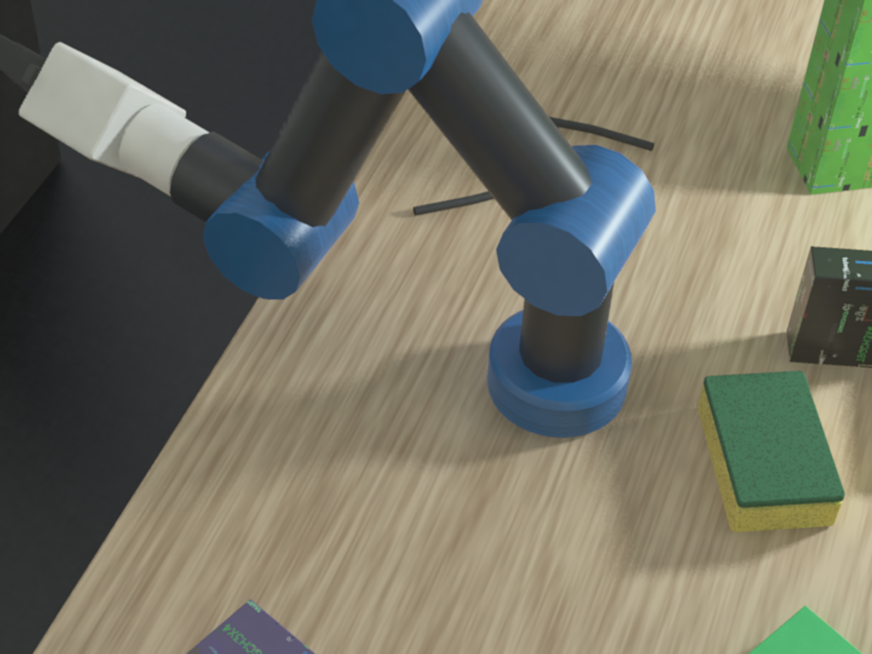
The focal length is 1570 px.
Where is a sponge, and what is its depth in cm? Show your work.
Pixel: (769, 451)
Opposite edges: (750, 373), (792, 528)
Size in the image = sqrt((792 - 750)^2 + (528 - 373)^2) = 161 px
Real size ≈ 10.5 cm
Distance = focal length * real size / size in the image = 1570 * 10.5 / 161 = 102.4 cm
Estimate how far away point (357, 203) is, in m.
1.009
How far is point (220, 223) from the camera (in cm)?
96.6
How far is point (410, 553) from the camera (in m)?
0.941
